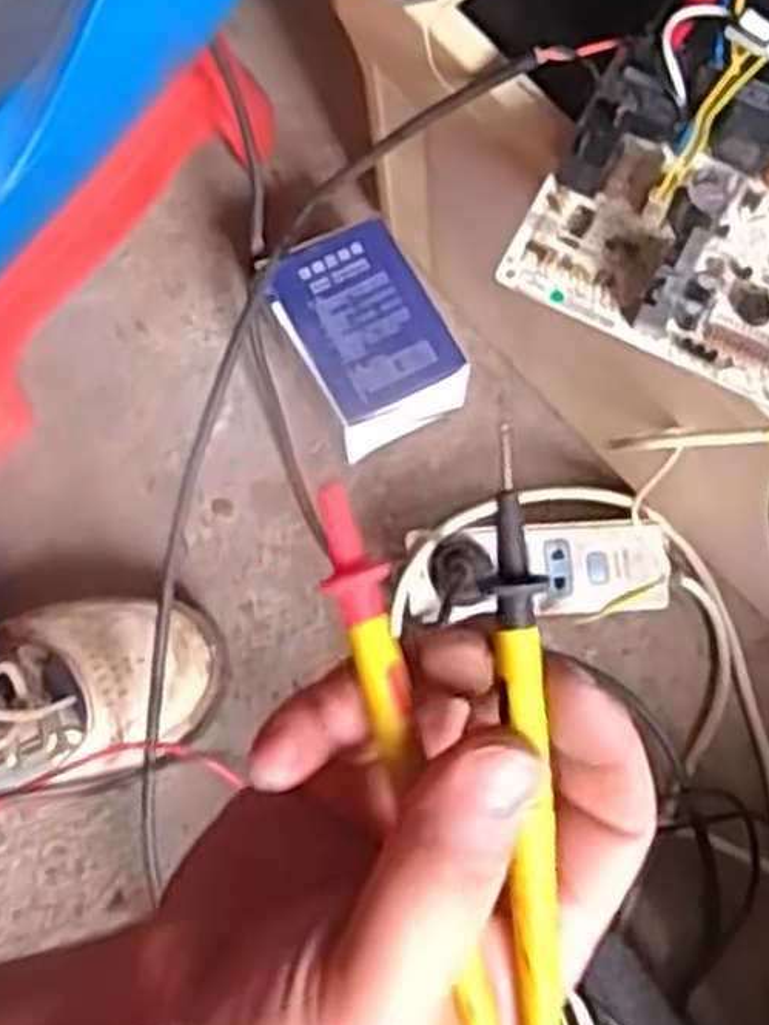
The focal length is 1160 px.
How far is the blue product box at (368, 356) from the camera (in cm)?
71.4
